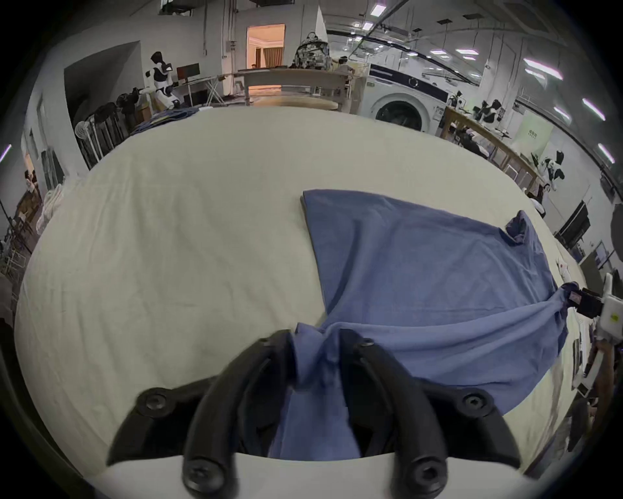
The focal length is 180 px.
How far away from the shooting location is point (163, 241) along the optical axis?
0.558ft

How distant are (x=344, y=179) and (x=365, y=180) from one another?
0.04m

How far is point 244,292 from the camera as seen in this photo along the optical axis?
15.3 cm

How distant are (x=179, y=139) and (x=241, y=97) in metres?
5.13

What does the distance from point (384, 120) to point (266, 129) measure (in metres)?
1.07

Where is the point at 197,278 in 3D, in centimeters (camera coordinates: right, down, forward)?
(-10.9, 2.7, 15.4)

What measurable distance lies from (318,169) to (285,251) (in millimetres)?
169

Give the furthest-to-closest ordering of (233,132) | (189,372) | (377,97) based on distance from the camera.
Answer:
(377,97), (233,132), (189,372)

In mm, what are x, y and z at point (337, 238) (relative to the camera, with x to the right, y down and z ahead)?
(27, -12, 194)

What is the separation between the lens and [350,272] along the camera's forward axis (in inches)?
6.83

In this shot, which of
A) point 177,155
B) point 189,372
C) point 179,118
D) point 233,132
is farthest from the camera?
point 179,118

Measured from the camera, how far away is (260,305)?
0.15 metres

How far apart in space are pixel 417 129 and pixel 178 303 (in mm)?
1545

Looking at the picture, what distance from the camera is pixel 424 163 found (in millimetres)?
371

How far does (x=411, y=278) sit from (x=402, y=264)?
1.8 centimetres

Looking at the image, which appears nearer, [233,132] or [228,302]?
[228,302]

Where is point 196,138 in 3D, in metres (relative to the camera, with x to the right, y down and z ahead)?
(-0.282, -0.274, 0.343)

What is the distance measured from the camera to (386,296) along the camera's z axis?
6.42 inches

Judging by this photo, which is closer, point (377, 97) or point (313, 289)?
point (313, 289)

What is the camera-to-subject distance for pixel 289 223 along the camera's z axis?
205 mm

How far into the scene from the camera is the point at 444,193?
29.7 centimetres

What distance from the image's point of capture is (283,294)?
0.515 ft

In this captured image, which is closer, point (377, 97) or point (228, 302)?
point (228, 302)
